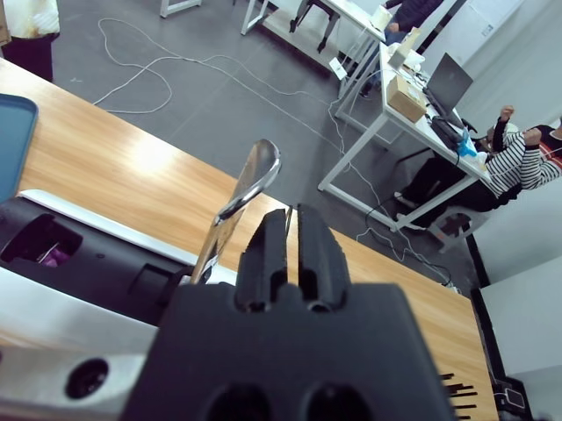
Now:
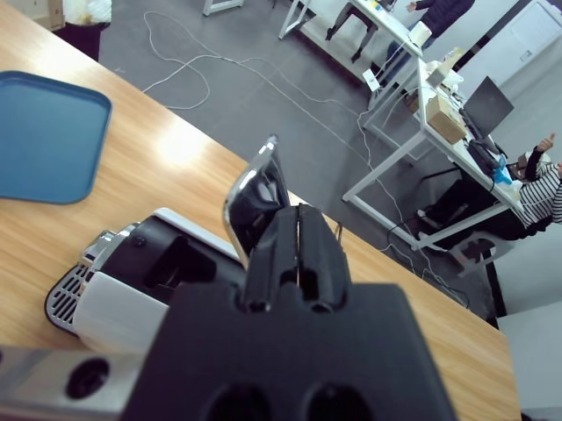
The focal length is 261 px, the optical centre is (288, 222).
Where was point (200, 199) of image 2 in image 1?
[134, 193]
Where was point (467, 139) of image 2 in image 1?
[430, 117]
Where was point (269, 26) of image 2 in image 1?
[231, 23]
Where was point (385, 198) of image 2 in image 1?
[361, 183]
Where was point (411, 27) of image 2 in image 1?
[372, 12]
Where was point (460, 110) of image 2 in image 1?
[424, 90]
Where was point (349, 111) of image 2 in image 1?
[320, 101]
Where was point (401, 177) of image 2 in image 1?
[378, 162]
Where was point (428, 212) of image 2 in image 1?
[404, 193]
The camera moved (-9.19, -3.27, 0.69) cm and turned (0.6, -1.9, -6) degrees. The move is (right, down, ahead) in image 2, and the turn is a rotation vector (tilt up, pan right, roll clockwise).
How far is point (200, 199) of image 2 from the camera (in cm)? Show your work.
In image 1: (134, 193)
Lens distortion: small
Without the rotation = (134, 193) rotated by (-0.6, 1.9, 6) degrees = (149, 181)
Parallax in x = 149 - 200 = -51 px
Pixels from centre = 149 - 288 = -139 px
Depth = (focal length · move right - pixels from centre · move ahead) / parallax = (261 · (-9.19) - (-139) · 0.69) / (-51) = (-2398.59 - (-95.91)) / (-51) = -2302.68 / (-51) = 45.2 cm
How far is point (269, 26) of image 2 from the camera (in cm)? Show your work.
In image 1: (231, 23)
Lens distortion: small
Without the rotation = (231, 23) rotated by (-0.6, 1.9, 6) degrees = (261, 24)
Parallax in x = 261 - 269 = -8 px, too small to triangulate
Estimated depth ≈ 282.0 cm
